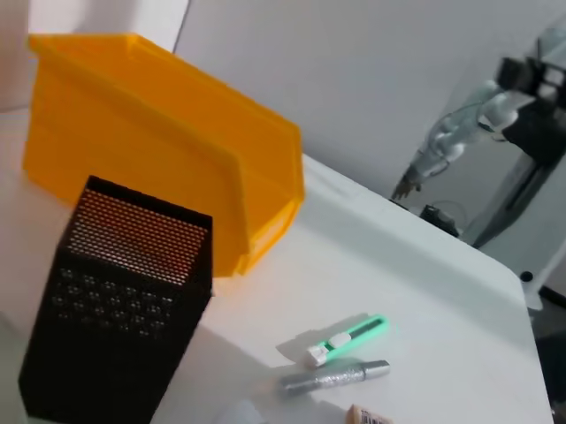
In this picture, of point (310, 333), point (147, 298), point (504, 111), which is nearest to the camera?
point (147, 298)

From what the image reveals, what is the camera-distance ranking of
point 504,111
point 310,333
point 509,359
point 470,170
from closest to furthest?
point 310,333 → point 509,359 → point 504,111 → point 470,170

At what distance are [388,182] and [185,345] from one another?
0.631 meters

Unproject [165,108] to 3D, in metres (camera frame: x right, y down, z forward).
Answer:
(-0.105, -0.101, 0.510)

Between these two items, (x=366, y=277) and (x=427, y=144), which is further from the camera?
(x=427, y=144)

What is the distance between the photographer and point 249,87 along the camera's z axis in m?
0.829

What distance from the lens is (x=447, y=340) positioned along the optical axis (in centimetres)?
53.1

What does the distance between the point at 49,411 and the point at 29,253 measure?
14.0 centimetres

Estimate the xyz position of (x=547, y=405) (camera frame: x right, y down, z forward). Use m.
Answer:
(0.258, 0.182, 0.518)

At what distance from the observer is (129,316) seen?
25.3cm

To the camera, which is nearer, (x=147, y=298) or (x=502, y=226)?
(x=147, y=298)

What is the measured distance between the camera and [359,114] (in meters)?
0.809

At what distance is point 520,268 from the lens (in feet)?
6.477

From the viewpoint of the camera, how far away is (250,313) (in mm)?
434

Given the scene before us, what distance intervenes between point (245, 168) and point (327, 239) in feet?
0.475

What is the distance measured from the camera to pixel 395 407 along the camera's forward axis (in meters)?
0.416

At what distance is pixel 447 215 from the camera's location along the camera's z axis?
88.22 inches

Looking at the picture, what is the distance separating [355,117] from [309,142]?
8.1cm

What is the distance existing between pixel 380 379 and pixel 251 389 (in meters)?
0.123

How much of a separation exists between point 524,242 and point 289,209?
5.547 ft

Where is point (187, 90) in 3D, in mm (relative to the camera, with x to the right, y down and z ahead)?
(-83, -115, 501)

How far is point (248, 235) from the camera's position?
1.273ft

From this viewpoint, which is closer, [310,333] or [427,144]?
[310,333]
